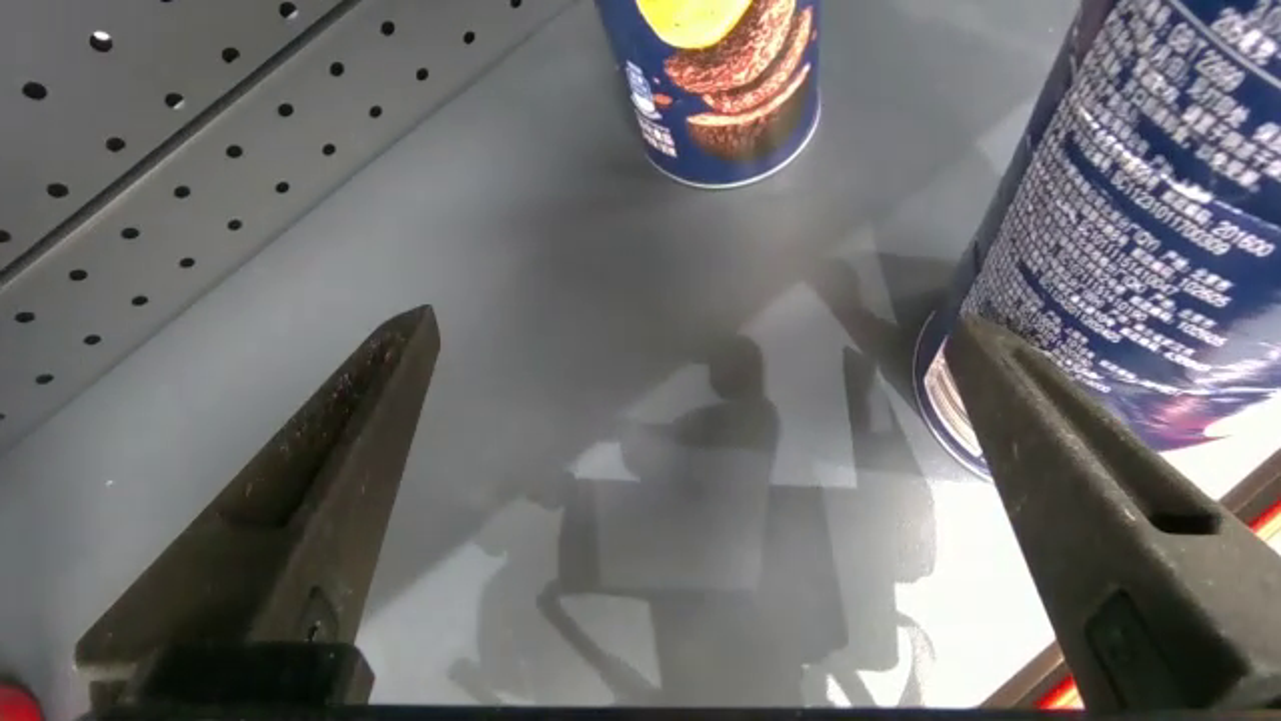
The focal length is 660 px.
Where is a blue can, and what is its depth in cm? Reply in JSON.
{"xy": [717, 57], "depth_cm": 17.0}
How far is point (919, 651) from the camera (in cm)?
16.0
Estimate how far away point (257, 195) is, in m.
0.25
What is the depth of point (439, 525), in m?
0.20
